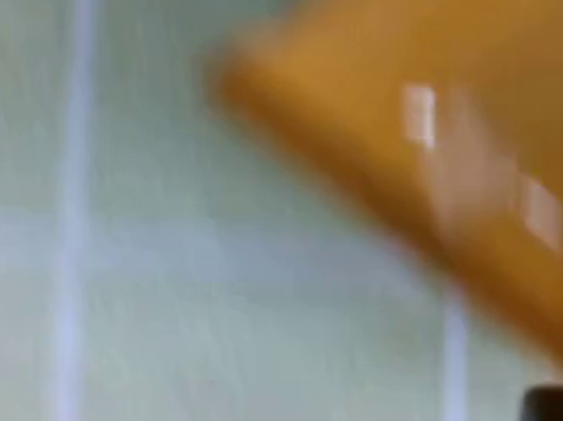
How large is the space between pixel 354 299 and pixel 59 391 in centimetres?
3.9

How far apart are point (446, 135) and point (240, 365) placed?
42mm

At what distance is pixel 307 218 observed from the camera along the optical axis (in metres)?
0.16

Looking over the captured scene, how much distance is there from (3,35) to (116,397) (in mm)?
49

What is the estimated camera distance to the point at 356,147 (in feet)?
0.47

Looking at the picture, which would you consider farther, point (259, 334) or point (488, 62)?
point (259, 334)

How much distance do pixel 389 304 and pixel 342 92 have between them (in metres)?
0.03

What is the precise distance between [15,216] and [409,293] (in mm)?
52

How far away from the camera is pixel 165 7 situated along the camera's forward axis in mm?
159

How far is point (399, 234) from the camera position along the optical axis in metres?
0.16

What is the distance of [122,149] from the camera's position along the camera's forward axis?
0.16 metres

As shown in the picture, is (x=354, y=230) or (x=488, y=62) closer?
(x=488, y=62)

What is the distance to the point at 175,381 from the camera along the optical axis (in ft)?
0.52

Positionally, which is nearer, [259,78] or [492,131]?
[492,131]

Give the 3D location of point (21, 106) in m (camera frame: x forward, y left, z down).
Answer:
(0.160, 0.034, -0.013)

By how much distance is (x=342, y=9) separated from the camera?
152mm

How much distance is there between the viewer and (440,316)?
15.9 centimetres

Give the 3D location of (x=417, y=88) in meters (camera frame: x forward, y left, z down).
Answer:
(0.139, -0.016, -0.014)

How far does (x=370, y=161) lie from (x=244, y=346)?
0.03 m

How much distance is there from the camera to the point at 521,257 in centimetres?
13.9

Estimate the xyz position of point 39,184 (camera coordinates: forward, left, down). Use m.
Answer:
(0.159, 0.031, -0.003)
